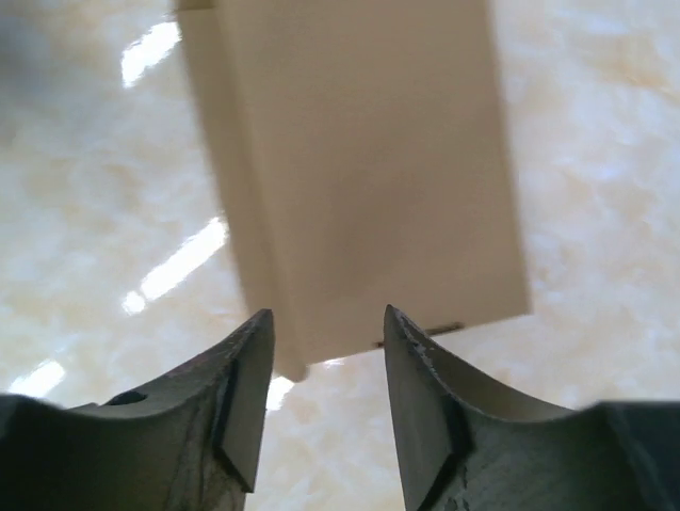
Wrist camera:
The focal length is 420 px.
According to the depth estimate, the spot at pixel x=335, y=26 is 19.9 centimetres from the camera.
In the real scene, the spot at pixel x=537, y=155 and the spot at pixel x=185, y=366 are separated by 23.5 centimetres, point to point.
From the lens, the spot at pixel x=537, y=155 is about 24.9 centimetres away.
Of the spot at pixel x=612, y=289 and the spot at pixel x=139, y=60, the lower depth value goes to the spot at pixel x=139, y=60.
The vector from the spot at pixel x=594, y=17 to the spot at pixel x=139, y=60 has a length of 25.7 centimetres.
